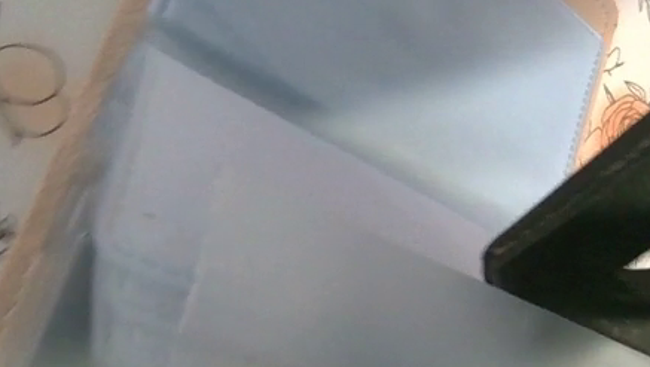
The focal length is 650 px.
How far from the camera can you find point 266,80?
0.388 feet

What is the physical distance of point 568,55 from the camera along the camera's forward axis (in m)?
0.154

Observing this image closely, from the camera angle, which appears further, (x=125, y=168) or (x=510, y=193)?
(x=510, y=193)

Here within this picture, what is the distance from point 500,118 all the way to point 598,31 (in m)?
0.043

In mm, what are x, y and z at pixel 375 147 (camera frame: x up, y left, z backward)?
(7, -10, -128)

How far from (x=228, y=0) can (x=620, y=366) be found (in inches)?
3.38

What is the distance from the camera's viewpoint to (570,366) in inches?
2.70

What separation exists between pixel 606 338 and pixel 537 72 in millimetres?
94

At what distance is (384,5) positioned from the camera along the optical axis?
130 mm

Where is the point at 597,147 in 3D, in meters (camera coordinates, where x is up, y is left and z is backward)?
(0.009, -0.071, -0.160)

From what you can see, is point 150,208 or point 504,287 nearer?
point 504,287

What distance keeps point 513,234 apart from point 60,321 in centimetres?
7.2

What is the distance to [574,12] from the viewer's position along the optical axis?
156mm

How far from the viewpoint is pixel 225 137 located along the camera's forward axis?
0.363ft

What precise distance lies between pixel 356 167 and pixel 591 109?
7.2cm

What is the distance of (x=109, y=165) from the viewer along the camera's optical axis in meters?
0.106

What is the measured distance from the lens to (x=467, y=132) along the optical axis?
0.139 metres

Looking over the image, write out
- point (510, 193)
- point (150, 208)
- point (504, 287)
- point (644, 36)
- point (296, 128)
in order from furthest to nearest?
1. point (644, 36)
2. point (510, 193)
3. point (296, 128)
4. point (150, 208)
5. point (504, 287)

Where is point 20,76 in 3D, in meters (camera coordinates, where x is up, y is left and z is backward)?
(0.015, 0.044, -0.101)

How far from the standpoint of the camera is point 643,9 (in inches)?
6.64

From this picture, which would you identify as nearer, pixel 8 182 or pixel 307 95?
pixel 8 182

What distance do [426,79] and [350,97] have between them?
0.062 feet

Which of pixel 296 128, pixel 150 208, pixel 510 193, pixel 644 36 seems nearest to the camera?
pixel 150 208
